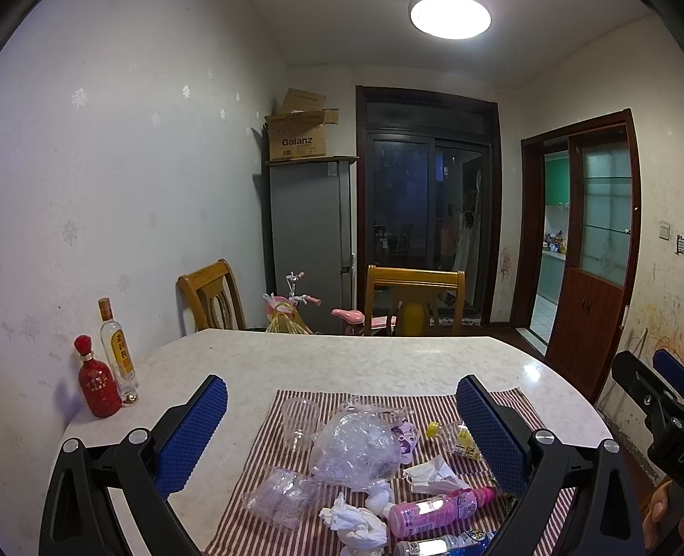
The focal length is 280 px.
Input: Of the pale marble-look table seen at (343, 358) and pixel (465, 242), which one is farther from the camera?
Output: Pixel (465, 242).
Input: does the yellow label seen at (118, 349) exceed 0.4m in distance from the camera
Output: Yes.
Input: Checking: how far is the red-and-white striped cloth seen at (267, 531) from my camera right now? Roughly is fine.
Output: 0.3m.
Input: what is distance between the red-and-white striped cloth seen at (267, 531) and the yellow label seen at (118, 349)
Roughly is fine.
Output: 0.5m.
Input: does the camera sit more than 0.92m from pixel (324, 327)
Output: Yes.
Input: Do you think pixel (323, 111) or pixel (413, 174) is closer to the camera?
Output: Pixel (323, 111).
